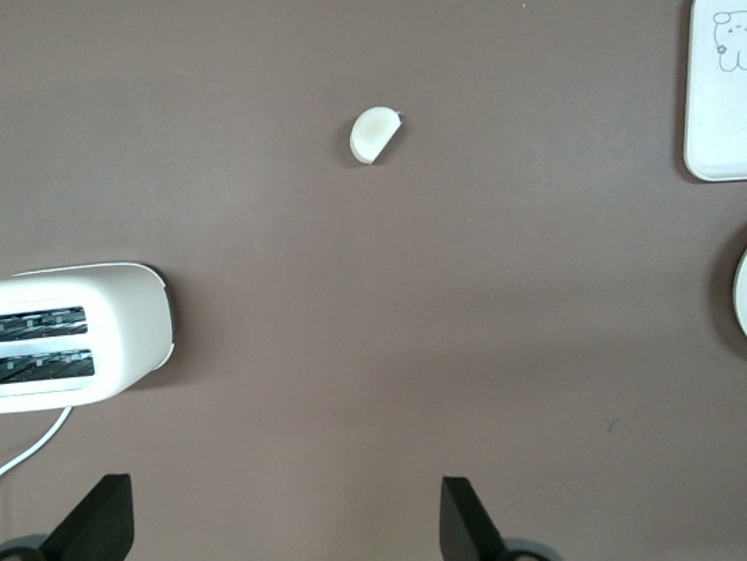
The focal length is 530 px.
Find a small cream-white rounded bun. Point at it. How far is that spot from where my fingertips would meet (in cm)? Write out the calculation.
Where the fingertips would meet: pixel (286, 508), depth ≈ 16.4 cm
Small cream-white rounded bun: pixel (373, 129), depth ≈ 59.0 cm
Ahead = object depth − fingertip depth = 59.0 − 16.4 = 42.6 cm
Right of the fingertips ≈ 7.2 cm
Down from the fingertips ≈ -26.6 cm
Straight-line distance = √(ahead² + right² + down²) = √(42.6² + 7.2² + (-26.6)²) = 50.7 cm
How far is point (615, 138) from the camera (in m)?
0.60
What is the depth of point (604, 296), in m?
0.63
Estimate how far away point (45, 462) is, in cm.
68.4
